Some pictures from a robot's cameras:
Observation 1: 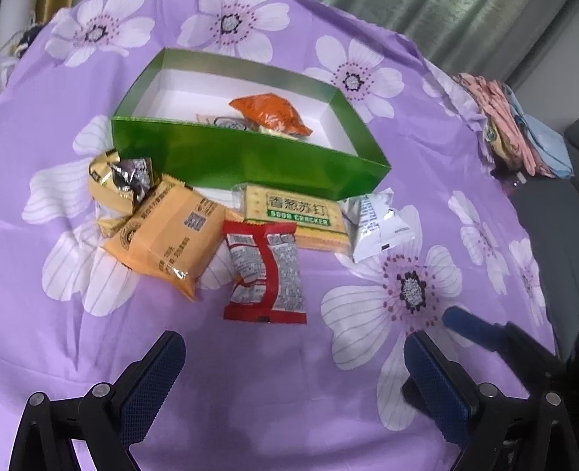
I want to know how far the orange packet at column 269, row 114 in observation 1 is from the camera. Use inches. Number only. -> 11.4
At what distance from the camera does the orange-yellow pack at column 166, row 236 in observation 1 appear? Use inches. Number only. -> 6.7
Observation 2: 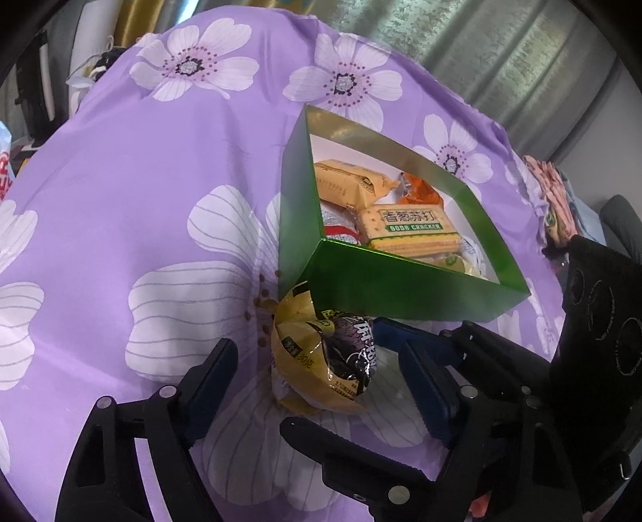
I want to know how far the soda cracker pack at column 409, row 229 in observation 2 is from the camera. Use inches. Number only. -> 8.3
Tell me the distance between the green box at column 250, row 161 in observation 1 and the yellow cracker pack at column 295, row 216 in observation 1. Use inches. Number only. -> 2.5
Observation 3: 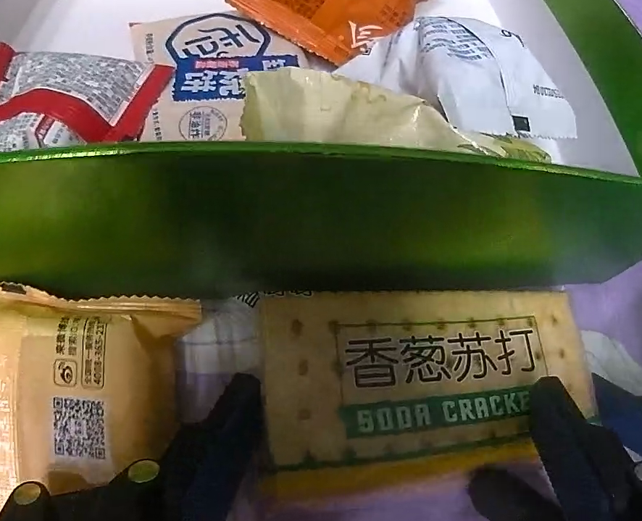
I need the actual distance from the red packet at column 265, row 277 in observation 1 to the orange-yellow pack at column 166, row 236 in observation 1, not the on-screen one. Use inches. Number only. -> 2.9
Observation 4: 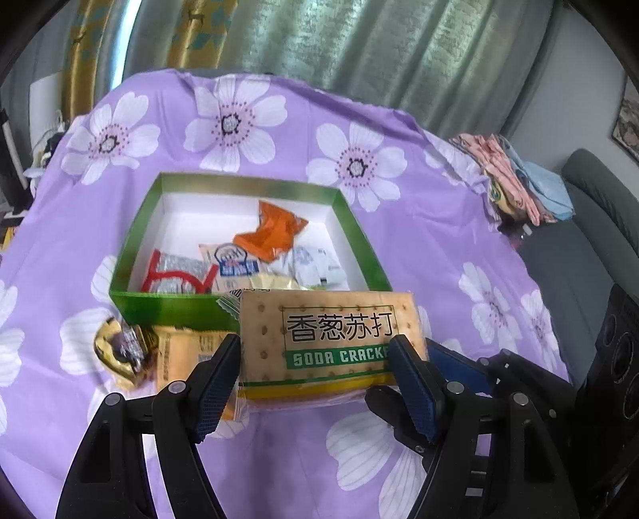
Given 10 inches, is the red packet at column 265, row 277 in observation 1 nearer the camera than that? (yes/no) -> yes
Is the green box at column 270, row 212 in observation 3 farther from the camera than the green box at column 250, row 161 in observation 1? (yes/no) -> no
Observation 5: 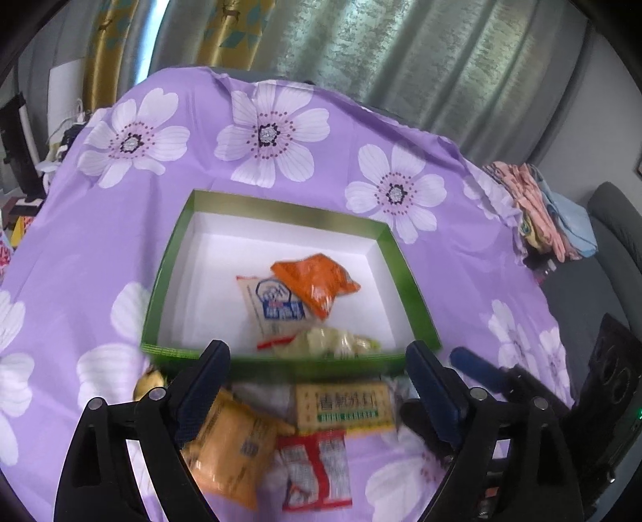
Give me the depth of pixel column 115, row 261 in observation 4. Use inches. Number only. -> 8.7
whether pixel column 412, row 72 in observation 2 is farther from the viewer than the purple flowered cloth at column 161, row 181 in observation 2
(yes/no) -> yes
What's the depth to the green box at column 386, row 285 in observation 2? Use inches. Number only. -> 5.7
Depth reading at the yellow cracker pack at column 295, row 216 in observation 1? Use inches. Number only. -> 9.6
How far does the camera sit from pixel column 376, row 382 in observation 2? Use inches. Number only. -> 6.1
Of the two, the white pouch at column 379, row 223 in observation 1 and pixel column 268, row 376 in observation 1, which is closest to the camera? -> pixel column 268, row 376 in observation 1
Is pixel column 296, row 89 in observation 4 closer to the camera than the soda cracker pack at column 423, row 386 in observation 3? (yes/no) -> no
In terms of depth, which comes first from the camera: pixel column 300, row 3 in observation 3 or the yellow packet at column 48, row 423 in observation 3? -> yellow packet at column 48, row 423 in observation 3
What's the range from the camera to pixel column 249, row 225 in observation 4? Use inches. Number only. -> 13.6
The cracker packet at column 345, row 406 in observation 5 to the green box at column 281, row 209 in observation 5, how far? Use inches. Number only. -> 9.3
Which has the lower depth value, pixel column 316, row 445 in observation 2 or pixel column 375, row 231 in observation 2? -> pixel column 316, row 445 in observation 2
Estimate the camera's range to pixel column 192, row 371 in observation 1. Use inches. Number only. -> 5.8
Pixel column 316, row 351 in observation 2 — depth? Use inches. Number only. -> 3.9
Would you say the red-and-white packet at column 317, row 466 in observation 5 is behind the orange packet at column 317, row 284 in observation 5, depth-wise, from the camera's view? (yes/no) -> no
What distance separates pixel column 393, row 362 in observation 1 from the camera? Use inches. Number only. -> 8.0
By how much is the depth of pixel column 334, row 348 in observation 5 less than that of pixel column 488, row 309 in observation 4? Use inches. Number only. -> 7.4
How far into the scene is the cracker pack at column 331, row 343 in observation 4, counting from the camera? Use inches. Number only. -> 4.4
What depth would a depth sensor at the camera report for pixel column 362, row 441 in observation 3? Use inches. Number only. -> 4.0
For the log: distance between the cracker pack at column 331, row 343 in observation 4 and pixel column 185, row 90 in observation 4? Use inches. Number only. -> 21.6
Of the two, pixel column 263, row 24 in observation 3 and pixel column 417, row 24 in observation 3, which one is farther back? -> pixel column 263, row 24 in observation 3
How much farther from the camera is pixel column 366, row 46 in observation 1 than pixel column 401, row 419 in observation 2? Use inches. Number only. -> 13.6
